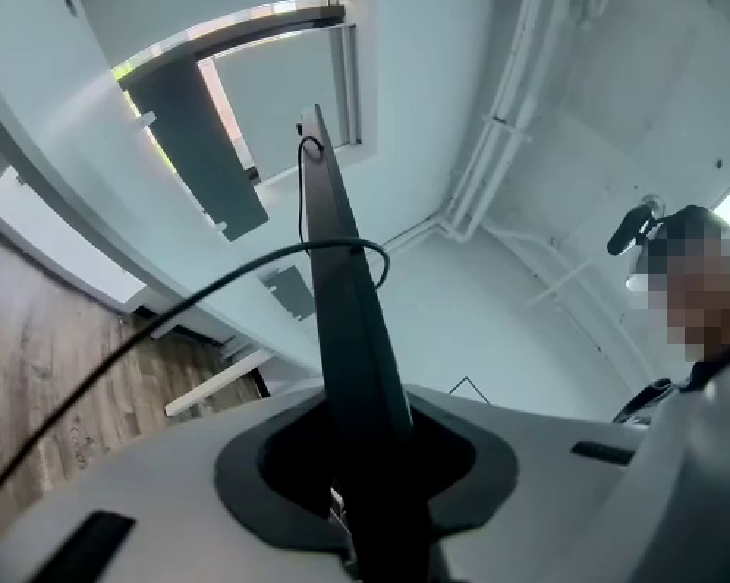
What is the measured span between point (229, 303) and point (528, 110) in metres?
2.178

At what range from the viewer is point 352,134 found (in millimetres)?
854

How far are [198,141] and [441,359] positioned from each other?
2.241 metres

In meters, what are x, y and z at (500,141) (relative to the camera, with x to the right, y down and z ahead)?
(1.166, -1.263, 1.478)

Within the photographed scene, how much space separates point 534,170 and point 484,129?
0.994m

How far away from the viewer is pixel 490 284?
7.458 feet

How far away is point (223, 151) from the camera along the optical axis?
396mm

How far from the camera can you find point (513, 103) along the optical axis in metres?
1.184

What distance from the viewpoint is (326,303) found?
0.098m

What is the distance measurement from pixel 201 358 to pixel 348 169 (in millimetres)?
1469

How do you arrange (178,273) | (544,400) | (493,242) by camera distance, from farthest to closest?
1. (493,242)
2. (544,400)
3. (178,273)

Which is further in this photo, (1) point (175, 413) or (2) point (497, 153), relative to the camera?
(2) point (497, 153)

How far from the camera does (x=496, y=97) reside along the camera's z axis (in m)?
0.993

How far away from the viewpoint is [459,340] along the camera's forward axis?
2.089 m

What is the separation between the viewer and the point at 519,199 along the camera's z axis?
2.065 meters

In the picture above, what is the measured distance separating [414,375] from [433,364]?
214 millimetres

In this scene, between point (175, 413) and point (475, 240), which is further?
point (475, 240)

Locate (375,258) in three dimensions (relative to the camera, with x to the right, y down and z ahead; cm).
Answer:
(8.2, -24.4, 161.4)

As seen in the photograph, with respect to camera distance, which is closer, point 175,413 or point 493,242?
point 175,413

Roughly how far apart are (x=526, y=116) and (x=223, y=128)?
197.1cm

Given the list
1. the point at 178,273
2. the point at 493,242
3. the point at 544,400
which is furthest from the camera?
the point at 493,242

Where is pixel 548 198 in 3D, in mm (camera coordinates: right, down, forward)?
(1935, -947, 1817)

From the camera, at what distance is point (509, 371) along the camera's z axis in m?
1.952
